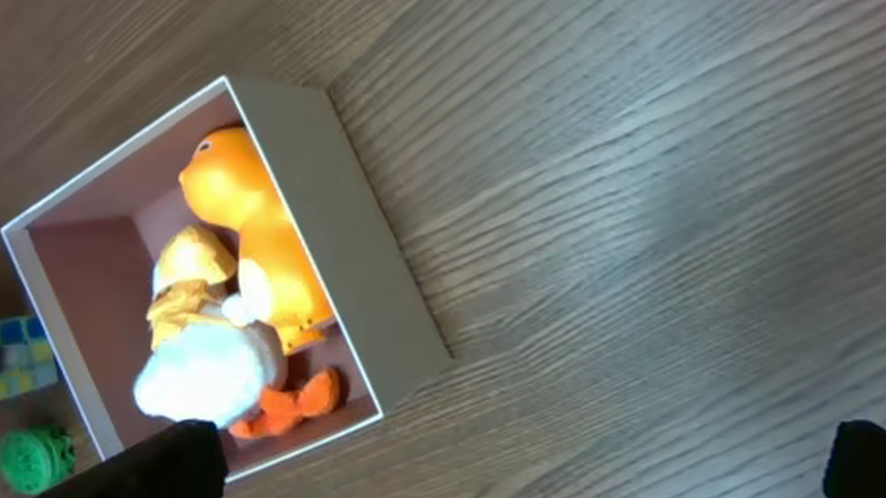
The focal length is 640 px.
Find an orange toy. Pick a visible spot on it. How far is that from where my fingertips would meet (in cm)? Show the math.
Where the fingertips would meet: at (514, 458), depth ≈ 9.5 cm
Orange toy: at (228, 185), depth ≈ 36.1 cm
Ahead = object depth - fingertip depth = 36.1 - 9.5 = 26.6 cm
Right of the fingertips ≈ -16.3 cm
Down from the fingertips ≈ -5.7 cm
Total distance = √(ahead² + right² + down²) = √(26.6² + (-16.3)² + (-5.7)²) = 31.7 cm
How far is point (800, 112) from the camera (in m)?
0.330
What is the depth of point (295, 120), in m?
0.353
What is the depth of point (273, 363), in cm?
38.5
